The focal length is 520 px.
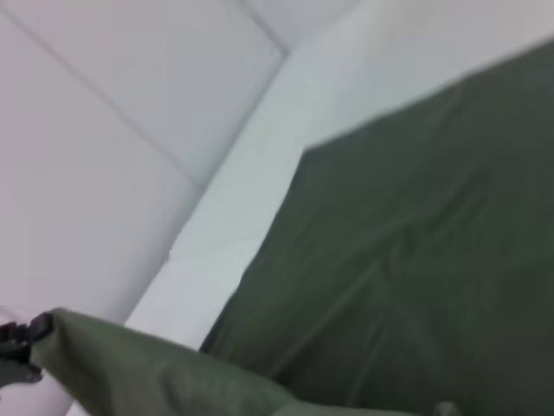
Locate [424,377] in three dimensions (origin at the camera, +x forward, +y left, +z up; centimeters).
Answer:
(36.2, -9.8, -11.5)

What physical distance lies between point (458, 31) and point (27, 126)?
2.300 ft

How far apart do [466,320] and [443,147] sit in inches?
8.43

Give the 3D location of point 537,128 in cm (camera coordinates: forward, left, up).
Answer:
(44.4, -21.4, 6.8)

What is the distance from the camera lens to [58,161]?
92.6 cm

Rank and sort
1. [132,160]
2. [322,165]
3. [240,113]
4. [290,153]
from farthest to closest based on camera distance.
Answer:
[240,113]
[132,160]
[290,153]
[322,165]

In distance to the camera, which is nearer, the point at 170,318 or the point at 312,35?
the point at 170,318

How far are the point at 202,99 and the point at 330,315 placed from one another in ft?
2.462

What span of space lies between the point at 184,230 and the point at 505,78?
25.61 inches

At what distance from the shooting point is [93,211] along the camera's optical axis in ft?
3.122

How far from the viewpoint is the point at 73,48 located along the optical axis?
3.171 ft

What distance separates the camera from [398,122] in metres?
0.636

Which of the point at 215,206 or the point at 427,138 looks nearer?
the point at 427,138

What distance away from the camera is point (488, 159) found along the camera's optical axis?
46.4 cm

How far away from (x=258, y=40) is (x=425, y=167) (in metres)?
0.813

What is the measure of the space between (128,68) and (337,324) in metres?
0.757

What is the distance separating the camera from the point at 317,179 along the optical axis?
2.303ft

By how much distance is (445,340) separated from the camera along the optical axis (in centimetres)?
37.0

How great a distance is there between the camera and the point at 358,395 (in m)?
0.395

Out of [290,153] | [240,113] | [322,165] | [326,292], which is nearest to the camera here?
[326,292]

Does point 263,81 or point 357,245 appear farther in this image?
point 263,81

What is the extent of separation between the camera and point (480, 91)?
1.790 ft

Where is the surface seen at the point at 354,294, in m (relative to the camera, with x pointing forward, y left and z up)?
(0.480, -0.066, -0.077)
